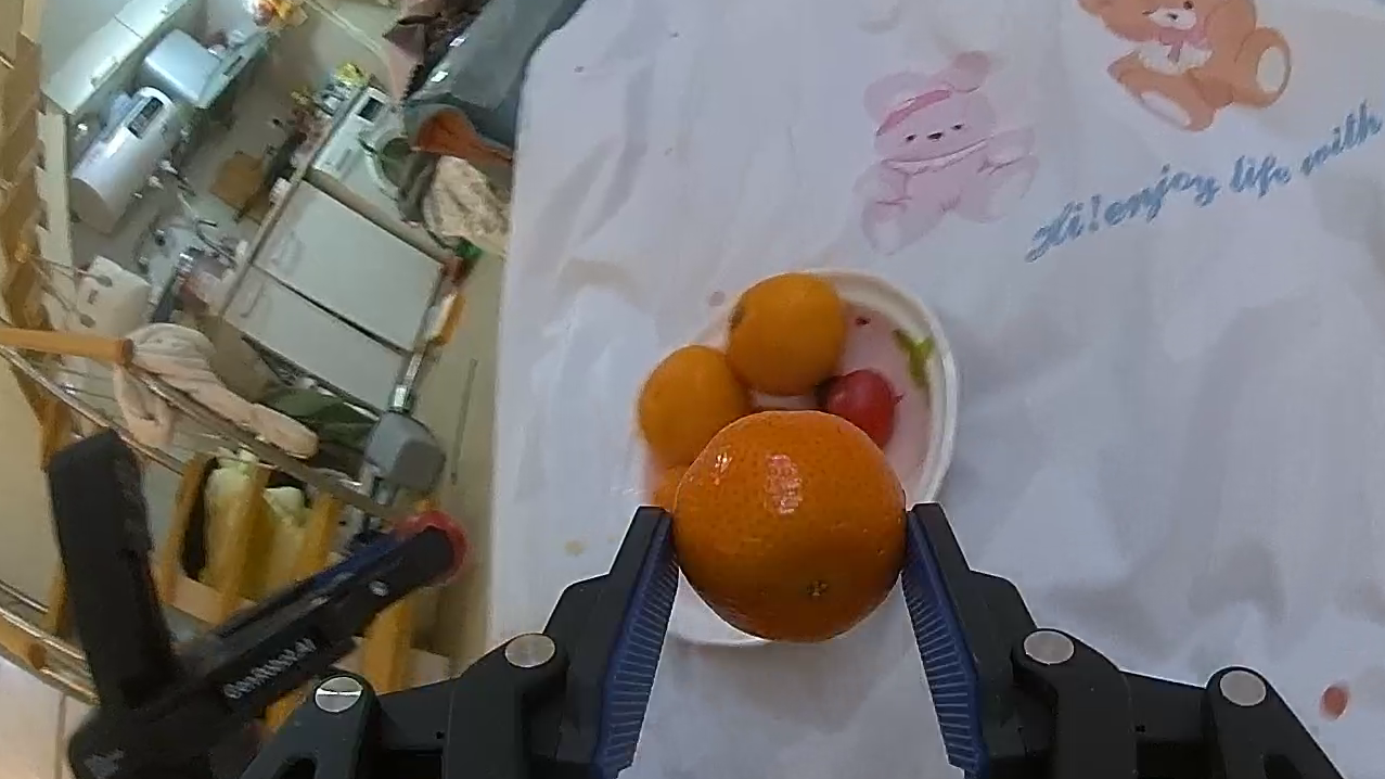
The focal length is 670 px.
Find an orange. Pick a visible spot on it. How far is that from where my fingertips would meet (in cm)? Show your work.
Where the fingertips would meet: pixel (795, 538), depth ≈ 12.9 cm
Orange: pixel (789, 525), depth ≈ 10.2 cm
Ahead = object depth - fingertip depth = 10.2 - 12.9 = -2.7 cm
Right of the fingertips ≈ -0.1 cm
Down from the fingertips ≈ -1.0 cm
Distance = √(ahead² + right² + down²) = √((-2.7)² + (-0.1)² + (-1.0)²) = 2.9 cm
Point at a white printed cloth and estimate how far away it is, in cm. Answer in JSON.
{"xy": [1252, 75], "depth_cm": 24.6}
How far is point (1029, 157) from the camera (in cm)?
31.2
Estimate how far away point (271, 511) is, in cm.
139.6
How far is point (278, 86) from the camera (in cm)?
229.7
